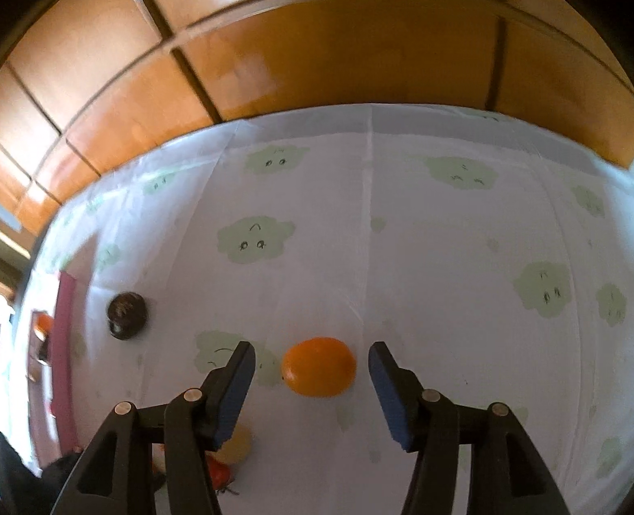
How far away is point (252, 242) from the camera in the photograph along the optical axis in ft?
0.631

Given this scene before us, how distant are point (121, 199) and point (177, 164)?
117 mm

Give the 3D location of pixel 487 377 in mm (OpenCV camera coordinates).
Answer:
(107, 71, 115)

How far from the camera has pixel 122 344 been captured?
0.171 metres

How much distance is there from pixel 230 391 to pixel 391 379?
6.0cm

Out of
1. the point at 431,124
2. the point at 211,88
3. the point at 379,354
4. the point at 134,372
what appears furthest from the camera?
the point at 211,88

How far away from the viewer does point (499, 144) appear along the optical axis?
196 millimetres

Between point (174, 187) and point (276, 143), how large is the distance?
5.10 inches

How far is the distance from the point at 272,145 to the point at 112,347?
266 millimetres

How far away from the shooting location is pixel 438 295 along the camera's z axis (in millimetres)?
146

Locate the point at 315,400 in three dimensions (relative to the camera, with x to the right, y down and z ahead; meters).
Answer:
(0.000, 0.085, 0.131)

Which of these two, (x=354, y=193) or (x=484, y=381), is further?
(x=354, y=193)

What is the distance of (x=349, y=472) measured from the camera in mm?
105

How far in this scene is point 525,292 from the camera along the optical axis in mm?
131

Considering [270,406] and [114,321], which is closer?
[270,406]

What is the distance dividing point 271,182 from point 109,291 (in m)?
0.214

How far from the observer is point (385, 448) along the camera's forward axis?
10.9cm

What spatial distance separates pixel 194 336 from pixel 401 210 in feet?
0.599

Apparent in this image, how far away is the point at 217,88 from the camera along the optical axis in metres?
0.264

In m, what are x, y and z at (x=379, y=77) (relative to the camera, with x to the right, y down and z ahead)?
(0.074, -0.216, 0.235)

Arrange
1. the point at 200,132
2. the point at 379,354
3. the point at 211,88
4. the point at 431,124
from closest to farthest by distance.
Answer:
the point at 379,354
the point at 431,124
the point at 211,88
the point at 200,132

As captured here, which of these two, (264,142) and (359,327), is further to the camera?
(264,142)

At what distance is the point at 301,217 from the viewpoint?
194 millimetres
